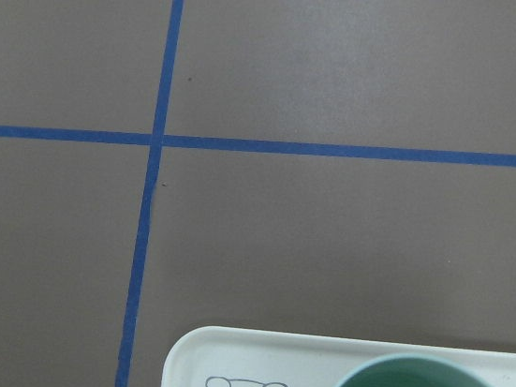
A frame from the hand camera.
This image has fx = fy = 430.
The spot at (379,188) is 0.0 centimetres above the table.
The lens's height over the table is 33.6 centimetres.
